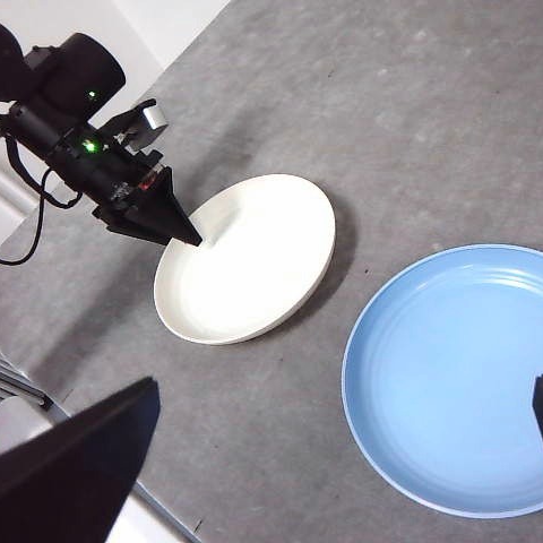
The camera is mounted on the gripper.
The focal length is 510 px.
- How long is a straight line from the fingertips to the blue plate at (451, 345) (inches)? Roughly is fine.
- 11 in.
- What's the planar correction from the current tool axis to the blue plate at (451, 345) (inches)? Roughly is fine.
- Right 3 in / down 5 in.
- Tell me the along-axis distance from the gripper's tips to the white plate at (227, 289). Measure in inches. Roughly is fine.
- 14 in.
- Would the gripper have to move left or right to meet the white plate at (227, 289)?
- Left.
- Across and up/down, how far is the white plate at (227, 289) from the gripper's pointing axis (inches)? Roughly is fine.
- Left 5 in / down 5 in.
